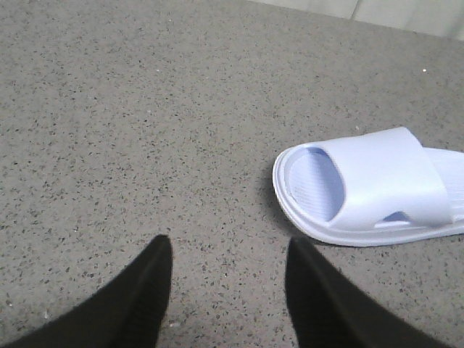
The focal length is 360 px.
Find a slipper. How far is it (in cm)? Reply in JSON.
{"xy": [374, 188], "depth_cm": 26.6}
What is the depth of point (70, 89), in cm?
33.4
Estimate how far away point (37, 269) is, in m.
0.228
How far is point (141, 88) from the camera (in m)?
0.356
